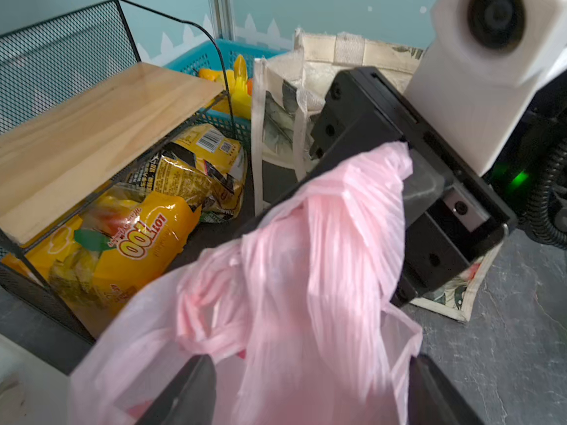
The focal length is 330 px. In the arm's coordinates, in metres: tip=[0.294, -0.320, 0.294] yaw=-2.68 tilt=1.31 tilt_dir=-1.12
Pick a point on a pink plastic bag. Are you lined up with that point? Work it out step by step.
Pink plastic bag: pixel (281, 304)
Where the gripper would land if lowered vertically: (305, 377)
Gap right in the image ≈ -0.007 m
Gap up in the image ≈ 0.016 m
Image right, in the arm's axes = (cos(yaw), sin(yaw)) = (cos(-2.68), sin(-2.68)) = (-0.895, -0.445)
Image up, in the arm's axes = (-sin(yaw), cos(yaw)) = (0.445, -0.895)
Move = gap right × image right + gap up × image up = -0.007 × (-0.895, -0.445) + 0.016 × (0.445, -0.895) = (0.013, -0.011) m
Target = tip + move = (0.294, -0.320) + (0.013, -0.011) = (0.307, -0.331) m
Distance to move = √(0.013² + (-0.011)²) = 0.017 m
Lined up (within 0.02 m)? 0.017 < 0.02, so yes
